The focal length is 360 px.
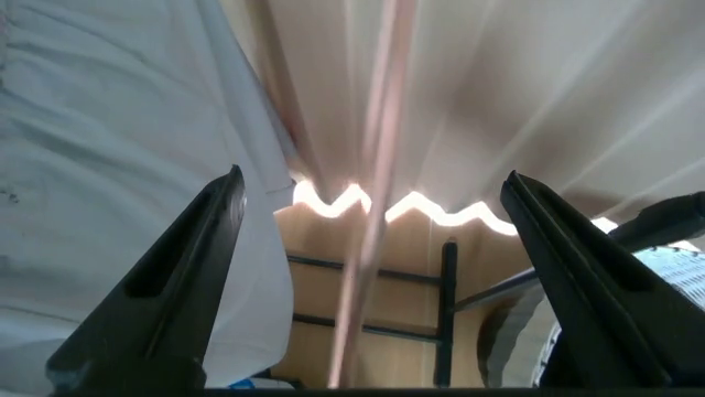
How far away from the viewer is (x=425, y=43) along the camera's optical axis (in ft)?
1.435

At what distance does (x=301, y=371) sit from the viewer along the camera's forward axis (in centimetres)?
89.3

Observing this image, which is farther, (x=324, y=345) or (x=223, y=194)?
(x=324, y=345)

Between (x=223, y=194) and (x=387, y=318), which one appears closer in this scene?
(x=223, y=194)

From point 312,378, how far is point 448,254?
0.482m

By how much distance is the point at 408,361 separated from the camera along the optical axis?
91.5 cm

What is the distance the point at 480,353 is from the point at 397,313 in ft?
0.784

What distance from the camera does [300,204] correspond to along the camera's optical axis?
1.015 metres

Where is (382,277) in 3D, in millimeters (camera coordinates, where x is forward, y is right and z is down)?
(964, 87, 215)

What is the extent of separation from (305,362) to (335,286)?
202 millimetres

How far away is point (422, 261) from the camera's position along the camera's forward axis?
98.2 centimetres

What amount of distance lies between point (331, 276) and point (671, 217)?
2.538ft

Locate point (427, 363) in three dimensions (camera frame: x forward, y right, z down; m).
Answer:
(0.914, 0.199, 0.426)

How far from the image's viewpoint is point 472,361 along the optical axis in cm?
91.7

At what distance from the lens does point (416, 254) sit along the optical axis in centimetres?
98.7

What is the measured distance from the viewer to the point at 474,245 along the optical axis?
39.29 inches

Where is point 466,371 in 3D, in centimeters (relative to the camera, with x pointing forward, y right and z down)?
(91.0, 29.7, 44.5)

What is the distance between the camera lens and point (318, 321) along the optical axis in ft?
3.037

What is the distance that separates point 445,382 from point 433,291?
0.227m

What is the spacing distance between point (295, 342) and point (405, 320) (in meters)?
0.290
